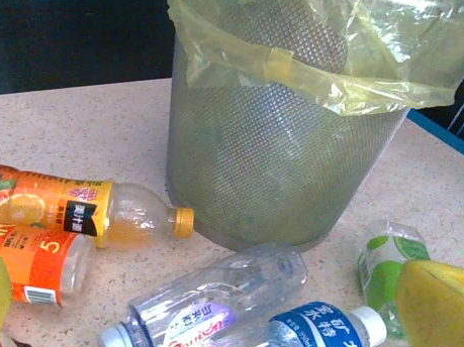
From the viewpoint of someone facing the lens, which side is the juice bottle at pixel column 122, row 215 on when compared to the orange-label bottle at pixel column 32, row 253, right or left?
left
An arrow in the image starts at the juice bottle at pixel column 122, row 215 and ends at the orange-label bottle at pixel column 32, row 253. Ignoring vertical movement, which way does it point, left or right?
left
